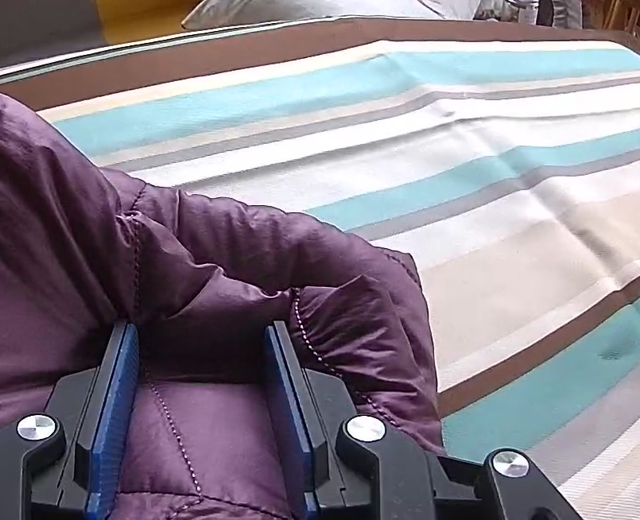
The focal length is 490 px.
### is the spot at 212,235 behind the spot at 71,207 depth-wise
Yes or no?
Yes.

### Would you say the spot at 600,109 or the spot at 471,153 is farther from the camera?
The spot at 600,109.

### Which object, the spot at 57,72 or the spot at 351,464, has more distance to the camera?
The spot at 57,72.

### How far away does the spot at 390,170 sit from the point where this was shot?
Roughly 23.8 centimetres.

### The spot at 57,72 to the spot at 71,207, how far?
Roughly 22.7 centimetres.

### What's the as-the-crow-flies distance from the spot at 351,464 to the spot at 471,153?
Roughly 20.9 centimetres.

